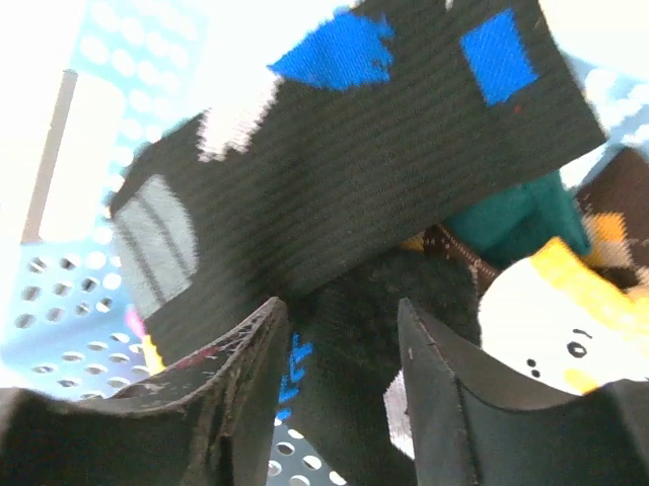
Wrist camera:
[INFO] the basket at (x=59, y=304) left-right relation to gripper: left
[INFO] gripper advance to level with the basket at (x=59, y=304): 39 millimetres
